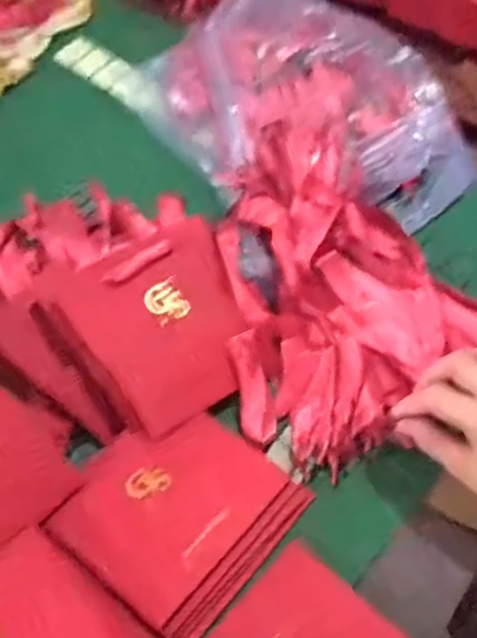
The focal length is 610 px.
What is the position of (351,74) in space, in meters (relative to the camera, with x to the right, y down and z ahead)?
(0.112, -0.225, 0.624)

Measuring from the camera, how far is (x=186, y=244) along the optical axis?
1.773 feet

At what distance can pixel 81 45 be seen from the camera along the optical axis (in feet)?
2.666

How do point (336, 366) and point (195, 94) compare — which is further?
point (195, 94)

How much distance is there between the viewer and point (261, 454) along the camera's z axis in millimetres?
471

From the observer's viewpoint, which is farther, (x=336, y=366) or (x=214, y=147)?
(x=214, y=147)

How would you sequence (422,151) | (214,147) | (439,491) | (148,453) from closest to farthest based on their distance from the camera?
(439,491) → (148,453) → (422,151) → (214,147)

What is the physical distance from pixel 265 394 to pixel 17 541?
0.689 feet

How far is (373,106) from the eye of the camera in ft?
1.996

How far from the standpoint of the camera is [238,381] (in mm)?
508

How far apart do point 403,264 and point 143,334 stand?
22.1 centimetres

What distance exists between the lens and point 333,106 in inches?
24.63

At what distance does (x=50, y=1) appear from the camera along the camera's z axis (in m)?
0.856

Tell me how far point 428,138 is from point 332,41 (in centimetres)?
15.9

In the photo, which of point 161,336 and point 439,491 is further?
point 161,336

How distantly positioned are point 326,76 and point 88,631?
52.6 cm

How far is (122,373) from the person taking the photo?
511 mm

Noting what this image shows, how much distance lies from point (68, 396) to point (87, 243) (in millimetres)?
123

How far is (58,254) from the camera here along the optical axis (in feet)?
1.755

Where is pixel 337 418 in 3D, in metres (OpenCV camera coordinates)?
(0.079, 0.080, 0.476)

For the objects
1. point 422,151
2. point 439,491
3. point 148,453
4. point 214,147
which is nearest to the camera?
point 439,491

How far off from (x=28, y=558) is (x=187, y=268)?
0.253 meters

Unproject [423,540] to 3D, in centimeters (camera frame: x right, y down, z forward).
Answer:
(14.1, 17.0, 43.5)
